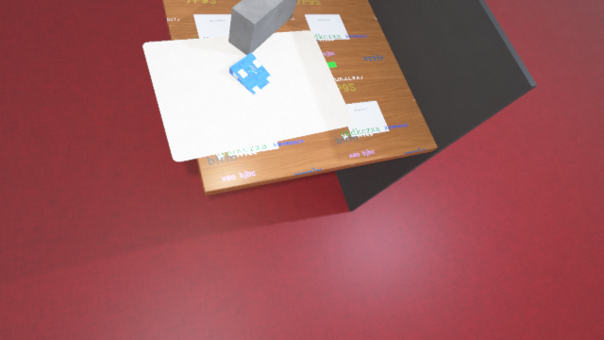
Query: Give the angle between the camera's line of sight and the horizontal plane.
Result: about 61°
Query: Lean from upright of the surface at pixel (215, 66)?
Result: about 90°
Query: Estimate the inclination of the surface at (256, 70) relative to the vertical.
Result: about 77°
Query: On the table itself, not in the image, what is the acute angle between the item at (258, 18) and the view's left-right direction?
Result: about 57°
